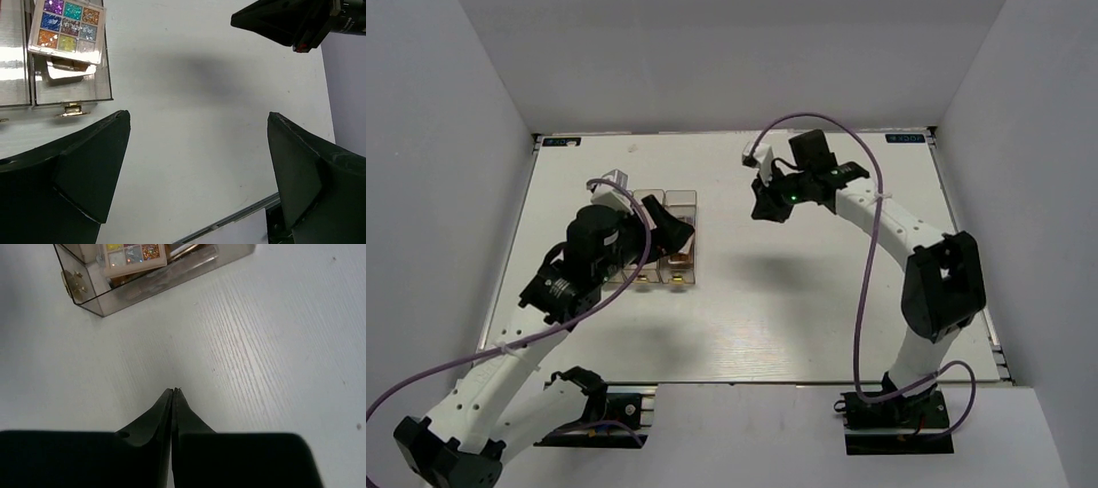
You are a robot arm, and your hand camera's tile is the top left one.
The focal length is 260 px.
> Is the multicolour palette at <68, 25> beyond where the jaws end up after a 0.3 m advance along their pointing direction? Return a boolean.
false
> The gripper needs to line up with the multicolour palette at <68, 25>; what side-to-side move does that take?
left by 0.148 m
